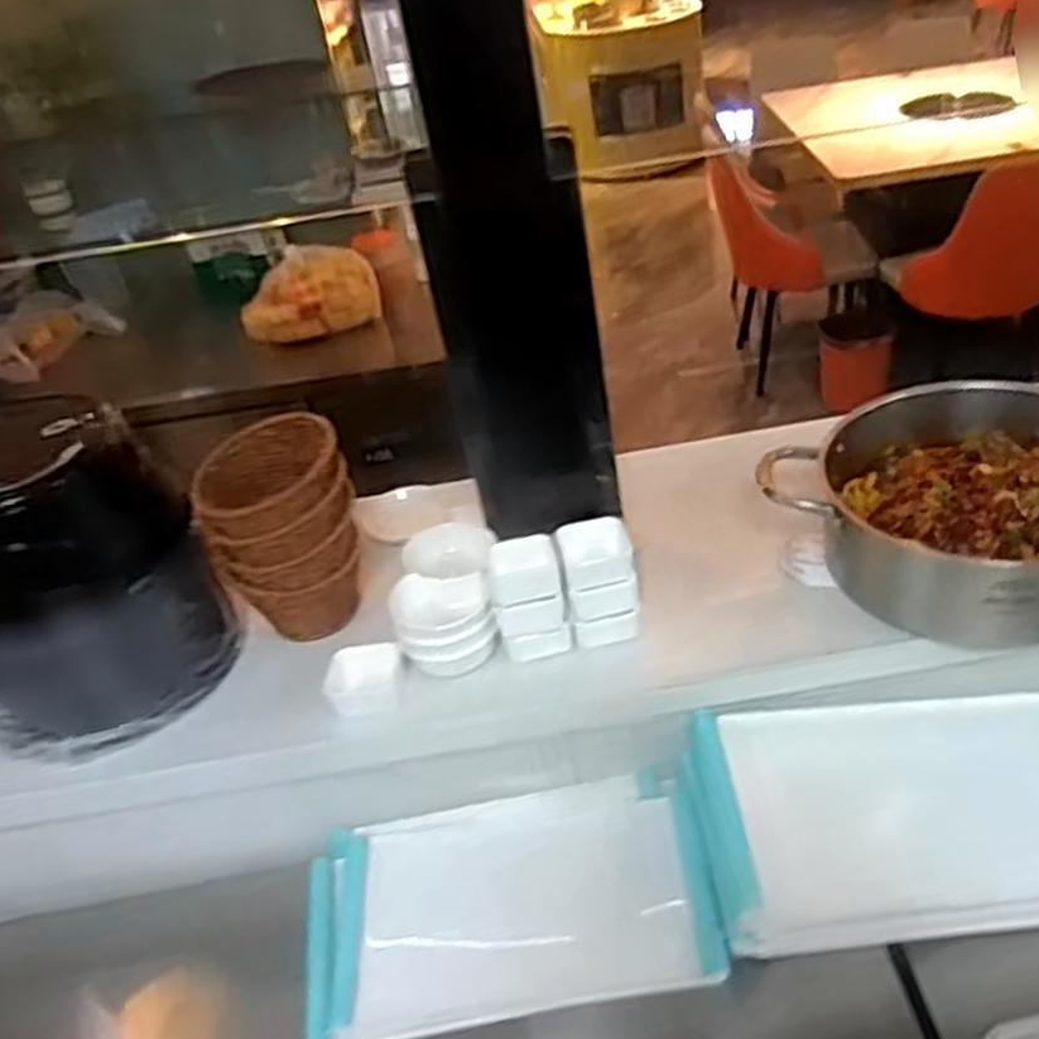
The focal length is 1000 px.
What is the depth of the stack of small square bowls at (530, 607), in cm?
86.4
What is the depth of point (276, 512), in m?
0.841
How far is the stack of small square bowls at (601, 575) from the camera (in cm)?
86.3
